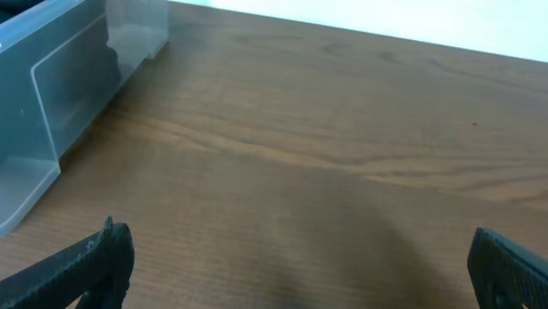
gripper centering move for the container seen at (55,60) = 19.2 cm left, 1.1 cm up
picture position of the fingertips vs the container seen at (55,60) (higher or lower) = lower
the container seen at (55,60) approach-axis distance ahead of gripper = 18.8 cm
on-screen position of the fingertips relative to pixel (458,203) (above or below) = below
